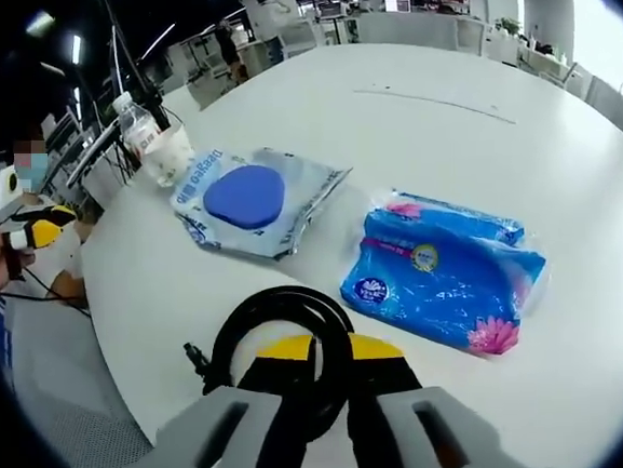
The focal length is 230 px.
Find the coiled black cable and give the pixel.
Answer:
[279, 337]

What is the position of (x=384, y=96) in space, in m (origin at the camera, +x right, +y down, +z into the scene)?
(0.119, -0.228, 0.314)

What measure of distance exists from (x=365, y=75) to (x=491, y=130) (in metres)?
0.306

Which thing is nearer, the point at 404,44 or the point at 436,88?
the point at 436,88

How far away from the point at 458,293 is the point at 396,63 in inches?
23.28

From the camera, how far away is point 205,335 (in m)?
0.158

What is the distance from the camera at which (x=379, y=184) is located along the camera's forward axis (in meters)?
0.202

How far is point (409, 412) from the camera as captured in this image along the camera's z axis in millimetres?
48

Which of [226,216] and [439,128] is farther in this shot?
[439,128]

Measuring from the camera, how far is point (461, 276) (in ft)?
0.406

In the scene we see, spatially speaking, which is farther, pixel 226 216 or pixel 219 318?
pixel 226 216

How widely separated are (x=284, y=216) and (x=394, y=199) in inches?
3.82

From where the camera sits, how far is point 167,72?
124.81 inches

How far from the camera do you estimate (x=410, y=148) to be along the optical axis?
0.223 metres

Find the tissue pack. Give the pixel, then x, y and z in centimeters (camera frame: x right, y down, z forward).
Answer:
(446, 285), at (8.7, 3.4, 12.7)

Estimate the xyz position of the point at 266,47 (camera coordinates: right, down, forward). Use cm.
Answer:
(-74.9, -288.5, 260.0)

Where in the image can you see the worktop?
[529, 143]

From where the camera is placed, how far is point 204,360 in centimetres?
14.1

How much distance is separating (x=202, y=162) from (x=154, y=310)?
19.2 centimetres

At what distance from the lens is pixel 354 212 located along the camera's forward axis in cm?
19.1
